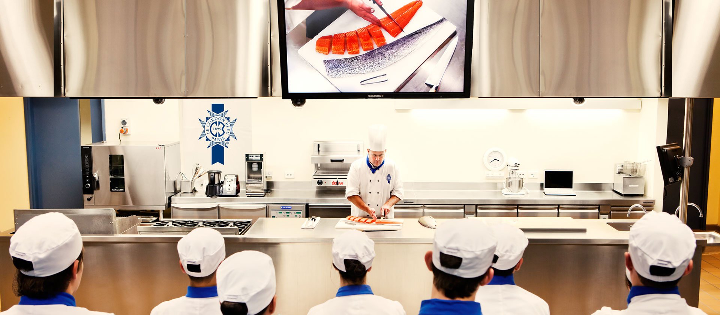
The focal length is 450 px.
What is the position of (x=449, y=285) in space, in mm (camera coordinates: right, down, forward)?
(295, 421, 1481)

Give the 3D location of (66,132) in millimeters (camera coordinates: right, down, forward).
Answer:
(-3725, -321, 5719)

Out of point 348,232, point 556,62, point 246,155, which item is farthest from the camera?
point 246,155

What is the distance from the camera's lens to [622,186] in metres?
5.48

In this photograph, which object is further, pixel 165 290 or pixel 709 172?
pixel 709 172

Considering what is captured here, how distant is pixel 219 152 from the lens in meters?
6.01

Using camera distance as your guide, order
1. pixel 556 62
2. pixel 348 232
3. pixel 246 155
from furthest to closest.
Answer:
pixel 246 155, pixel 556 62, pixel 348 232

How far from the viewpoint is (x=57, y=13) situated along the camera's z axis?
10.2ft

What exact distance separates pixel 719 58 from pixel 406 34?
6.68 ft

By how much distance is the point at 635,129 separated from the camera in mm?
5777

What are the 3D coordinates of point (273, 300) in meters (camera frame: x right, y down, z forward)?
(-0.32, 0.52, 1.66)

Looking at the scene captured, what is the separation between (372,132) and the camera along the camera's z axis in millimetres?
3879

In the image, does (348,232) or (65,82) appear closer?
(348,232)

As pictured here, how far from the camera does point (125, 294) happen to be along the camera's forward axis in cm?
319

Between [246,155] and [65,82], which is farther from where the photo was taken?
[246,155]

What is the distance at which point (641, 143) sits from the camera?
5.72 m

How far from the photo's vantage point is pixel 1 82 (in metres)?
3.10

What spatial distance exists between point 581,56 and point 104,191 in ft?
17.2

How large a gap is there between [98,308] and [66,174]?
3.33m

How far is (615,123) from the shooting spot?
579 cm

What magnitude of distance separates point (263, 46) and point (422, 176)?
339 centimetres

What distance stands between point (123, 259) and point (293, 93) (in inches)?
65.3

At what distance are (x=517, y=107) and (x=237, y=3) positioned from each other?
151 inches
